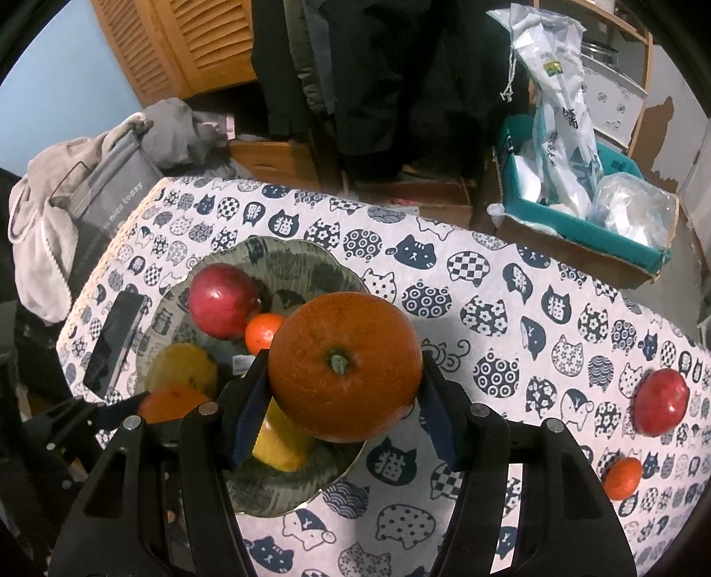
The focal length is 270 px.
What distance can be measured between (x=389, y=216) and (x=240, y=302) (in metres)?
0.165

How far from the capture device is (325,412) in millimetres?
85

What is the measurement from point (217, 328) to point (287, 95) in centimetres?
45.1

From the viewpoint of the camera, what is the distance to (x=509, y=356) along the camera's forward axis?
17.8 centimetres

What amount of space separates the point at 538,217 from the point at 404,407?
349mm

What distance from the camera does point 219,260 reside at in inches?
10.84

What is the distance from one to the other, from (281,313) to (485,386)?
0.198 m

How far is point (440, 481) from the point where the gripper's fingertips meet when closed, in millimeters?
121

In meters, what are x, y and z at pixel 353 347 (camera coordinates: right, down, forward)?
(0.003, 0.019, 0.087)

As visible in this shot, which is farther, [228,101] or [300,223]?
[228,101]

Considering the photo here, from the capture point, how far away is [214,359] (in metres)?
0.254

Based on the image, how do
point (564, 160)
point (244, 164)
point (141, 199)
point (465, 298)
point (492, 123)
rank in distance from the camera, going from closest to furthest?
1. point (465, 298)
2. point (564, 160)
3. point (492, 123)
4. point (141, 199)
5. point (244, 164)

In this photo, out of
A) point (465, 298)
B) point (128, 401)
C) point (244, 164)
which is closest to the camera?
point (128, 401)

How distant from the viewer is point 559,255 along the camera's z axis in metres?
0.325

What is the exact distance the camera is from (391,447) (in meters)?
0.173

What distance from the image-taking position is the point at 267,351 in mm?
110

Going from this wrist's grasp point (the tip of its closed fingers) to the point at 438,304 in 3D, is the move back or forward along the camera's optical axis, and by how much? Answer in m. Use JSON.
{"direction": "forward", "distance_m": 0.087}

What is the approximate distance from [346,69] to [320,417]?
428 mm

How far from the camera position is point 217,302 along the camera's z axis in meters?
0.211

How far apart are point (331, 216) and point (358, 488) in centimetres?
26.1

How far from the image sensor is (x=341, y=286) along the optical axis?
25.2 cm

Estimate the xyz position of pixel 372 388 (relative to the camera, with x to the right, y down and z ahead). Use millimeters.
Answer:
(9, 32, 83)

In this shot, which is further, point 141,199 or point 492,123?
point 141,199

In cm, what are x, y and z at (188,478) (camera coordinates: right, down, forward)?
(-3.7, 4.6, 4.6)

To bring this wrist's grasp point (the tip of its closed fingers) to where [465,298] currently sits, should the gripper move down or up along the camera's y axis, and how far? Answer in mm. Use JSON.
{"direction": "up", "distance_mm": 27}

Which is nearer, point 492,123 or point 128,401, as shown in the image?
point 128,401

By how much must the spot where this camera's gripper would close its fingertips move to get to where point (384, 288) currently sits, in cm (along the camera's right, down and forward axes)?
(3.5, -3.6, 11.2)
